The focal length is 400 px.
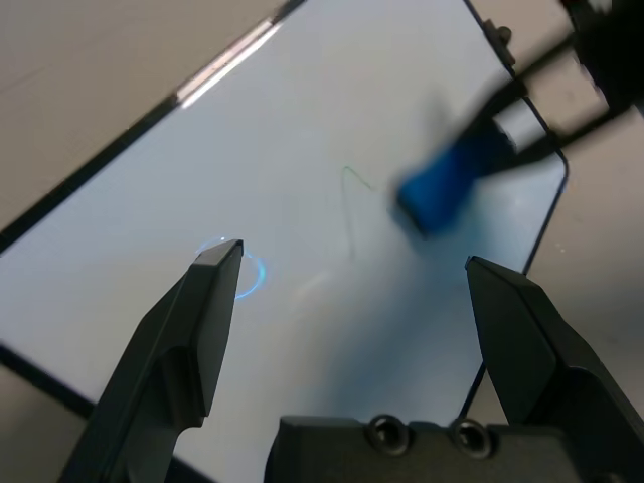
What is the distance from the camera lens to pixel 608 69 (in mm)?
161

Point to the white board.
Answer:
(301,120)

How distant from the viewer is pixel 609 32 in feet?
0.52

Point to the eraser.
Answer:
(449, 180)

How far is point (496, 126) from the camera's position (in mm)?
221
